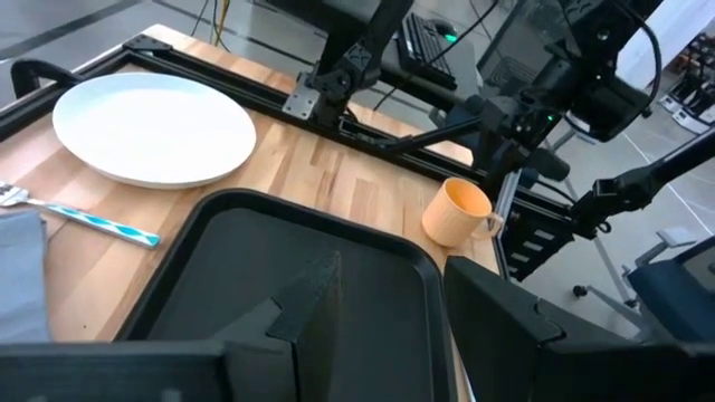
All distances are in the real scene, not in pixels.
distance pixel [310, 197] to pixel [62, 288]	328 mm.
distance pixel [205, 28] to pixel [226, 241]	3037 mm.
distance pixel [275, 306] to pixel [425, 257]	505 mm.
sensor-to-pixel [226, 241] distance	466 mm.
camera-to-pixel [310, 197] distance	584 mm.
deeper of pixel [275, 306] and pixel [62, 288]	Pixel [62, 288].
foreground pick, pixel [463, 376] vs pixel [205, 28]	Pixel [463, 376].
